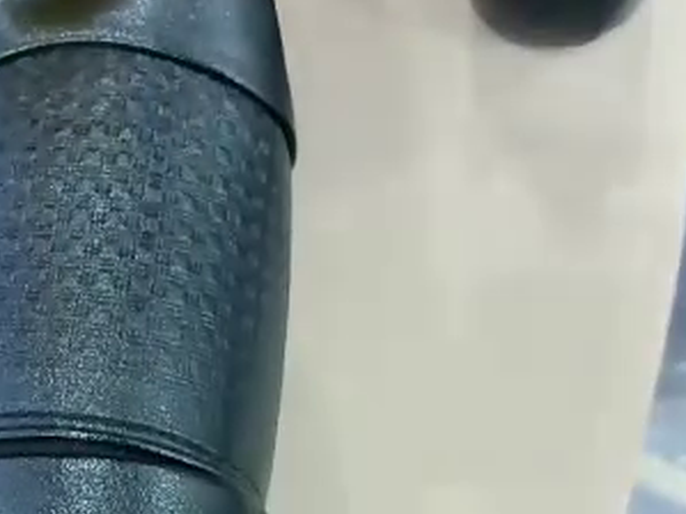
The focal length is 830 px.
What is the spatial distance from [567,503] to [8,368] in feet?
1.040

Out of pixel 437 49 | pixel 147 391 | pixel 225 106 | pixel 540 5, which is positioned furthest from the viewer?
pixel 437 49

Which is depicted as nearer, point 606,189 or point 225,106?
point 225,106

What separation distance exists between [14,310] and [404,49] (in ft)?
0.868

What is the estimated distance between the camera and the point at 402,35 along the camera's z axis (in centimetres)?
34.5

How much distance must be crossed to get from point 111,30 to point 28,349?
0.053 metres

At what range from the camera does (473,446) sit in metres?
0.361

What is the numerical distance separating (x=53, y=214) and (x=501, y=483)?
0.295 m

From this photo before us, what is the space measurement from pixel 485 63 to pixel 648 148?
8.2 cm

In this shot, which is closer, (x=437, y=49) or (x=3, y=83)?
(x=3, y=83)

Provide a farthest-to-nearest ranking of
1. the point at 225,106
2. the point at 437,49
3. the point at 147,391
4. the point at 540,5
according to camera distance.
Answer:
the point at 437,49
the point at 540,5
the point at 225,106
the point at 147,391

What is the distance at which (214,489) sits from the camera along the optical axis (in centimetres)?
10.9

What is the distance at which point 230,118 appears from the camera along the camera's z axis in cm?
13.2

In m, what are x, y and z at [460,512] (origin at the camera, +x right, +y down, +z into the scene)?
(0.055, 0.115, 0.364)

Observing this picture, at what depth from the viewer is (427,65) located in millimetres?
346

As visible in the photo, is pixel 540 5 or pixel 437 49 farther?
pixel 437 49

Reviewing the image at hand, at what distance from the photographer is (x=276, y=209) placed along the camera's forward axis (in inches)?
5.43

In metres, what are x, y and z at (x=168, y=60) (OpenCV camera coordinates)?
(-0.027, -0.032, 0.128)

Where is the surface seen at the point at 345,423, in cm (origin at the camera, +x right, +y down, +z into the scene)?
(0.2, 7.2, 35.7)

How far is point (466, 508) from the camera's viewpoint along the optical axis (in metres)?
0.364

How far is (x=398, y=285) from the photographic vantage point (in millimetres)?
353

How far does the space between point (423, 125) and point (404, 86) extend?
1.8 centimetres

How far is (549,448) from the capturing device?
1.193 ft
